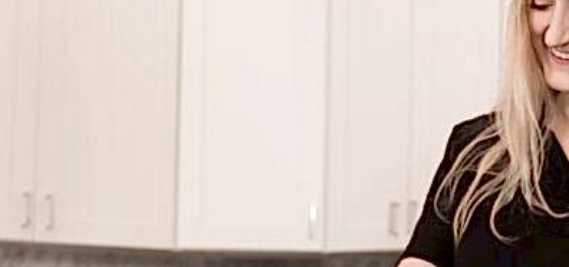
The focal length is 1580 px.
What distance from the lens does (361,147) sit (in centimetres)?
369

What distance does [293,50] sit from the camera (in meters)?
3.79

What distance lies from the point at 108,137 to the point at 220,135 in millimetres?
272

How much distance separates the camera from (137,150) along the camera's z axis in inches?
144

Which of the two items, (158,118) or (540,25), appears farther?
(158,118)

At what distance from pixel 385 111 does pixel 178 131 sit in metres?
0.49

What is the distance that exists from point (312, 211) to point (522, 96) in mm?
2055

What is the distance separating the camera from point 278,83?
148 inches

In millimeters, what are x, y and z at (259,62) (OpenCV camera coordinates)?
(-59, -168, 3766)

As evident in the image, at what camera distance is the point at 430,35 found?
3559 millimetres

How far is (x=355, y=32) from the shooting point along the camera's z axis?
374cm

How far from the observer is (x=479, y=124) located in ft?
5.95

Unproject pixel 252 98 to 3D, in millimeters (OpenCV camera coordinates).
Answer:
(-76, -83, 3757)

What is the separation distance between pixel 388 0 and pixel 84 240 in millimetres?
884

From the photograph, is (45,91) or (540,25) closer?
(540,25)

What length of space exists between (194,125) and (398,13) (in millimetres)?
542

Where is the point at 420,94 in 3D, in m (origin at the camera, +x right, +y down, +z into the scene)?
(0.31, -0.09, 3.57)

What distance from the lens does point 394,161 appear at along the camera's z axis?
3606 mm

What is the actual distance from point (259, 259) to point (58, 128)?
0.94 m

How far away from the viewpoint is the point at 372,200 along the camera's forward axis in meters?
3.64
